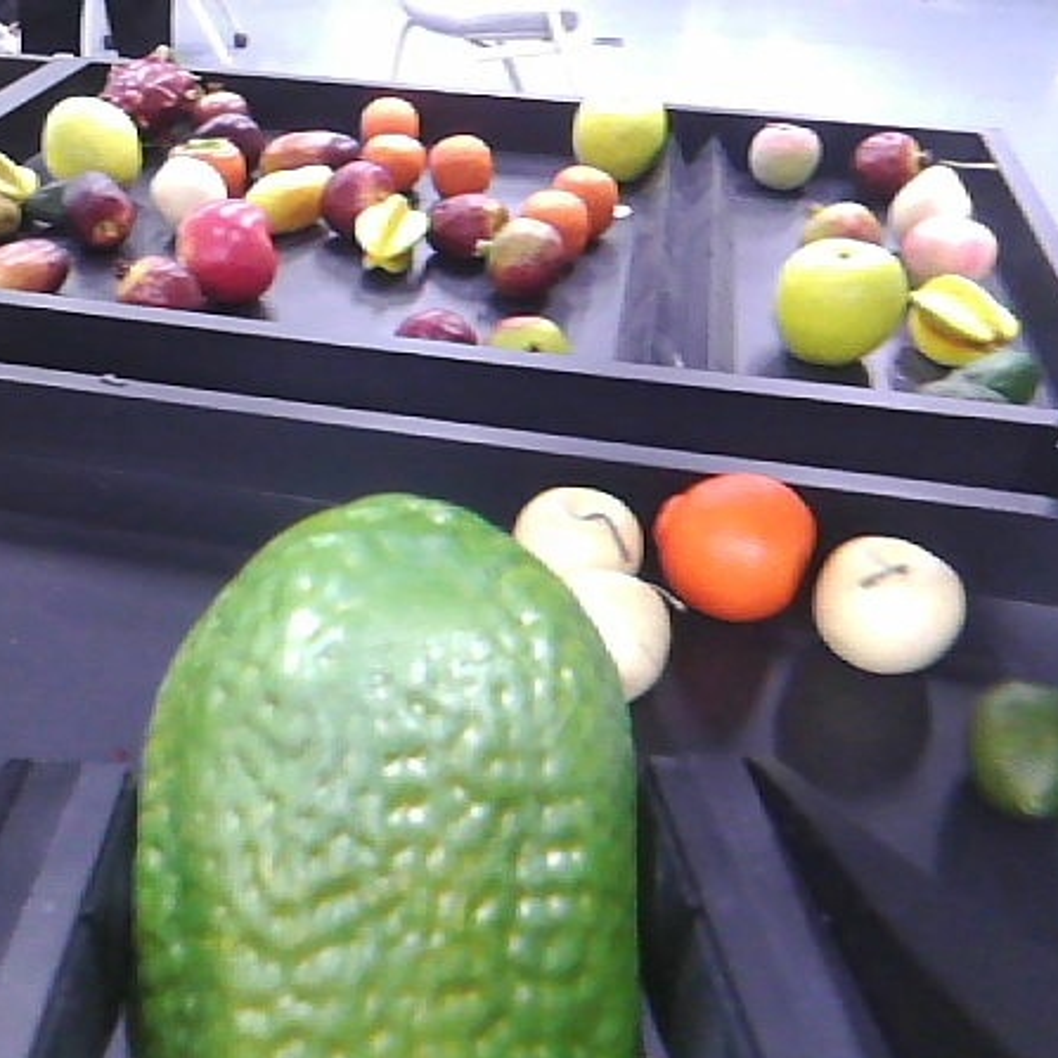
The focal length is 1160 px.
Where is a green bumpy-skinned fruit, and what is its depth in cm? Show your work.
Location: (384, 846)
Opposite edges: (138, 815), (635, 815)
Size in the image = 635 − 138 = 497 px
Real size ≈ 4.8 cm
Depth = focal length × real size / size in the image = 1160 × 4.8 / 497 = 11.2 cm
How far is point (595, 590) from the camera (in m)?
0.69
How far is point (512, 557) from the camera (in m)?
0.13
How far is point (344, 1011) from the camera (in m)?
0.10
